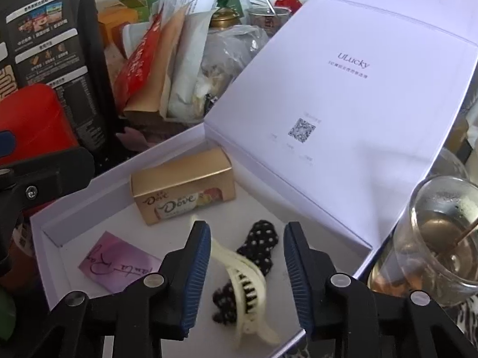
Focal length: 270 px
1. If you walked around to the far side and faced the camera, would the pink card at (119,262) be on your left or right relative to the black dotted scrunchie at (259,246)?
right
2. Shifting the black dotted scrunchie at (259,246) which way, left or right in the camera view, would widen the horizontal gap between it and the pink card at (119,262)?
right
